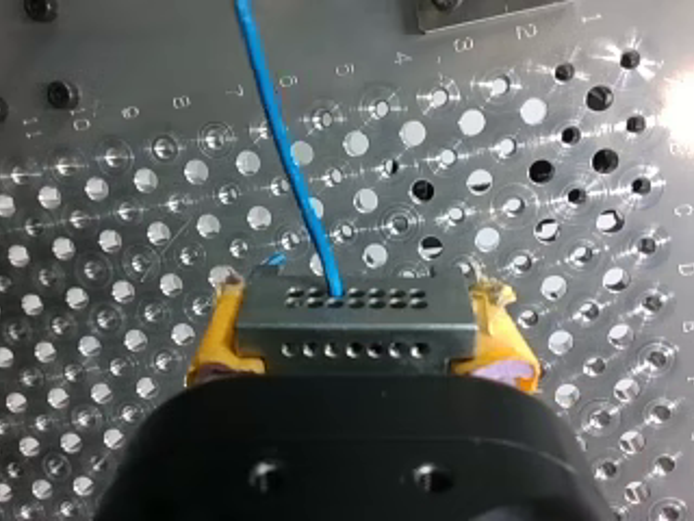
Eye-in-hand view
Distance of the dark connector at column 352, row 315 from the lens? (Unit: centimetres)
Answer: 12
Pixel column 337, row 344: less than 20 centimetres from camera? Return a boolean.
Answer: True
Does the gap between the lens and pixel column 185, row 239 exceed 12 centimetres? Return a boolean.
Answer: True
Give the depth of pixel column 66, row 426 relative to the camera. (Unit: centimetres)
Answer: 27
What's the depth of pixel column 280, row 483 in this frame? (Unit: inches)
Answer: 3
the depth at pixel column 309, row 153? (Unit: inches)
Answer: 9
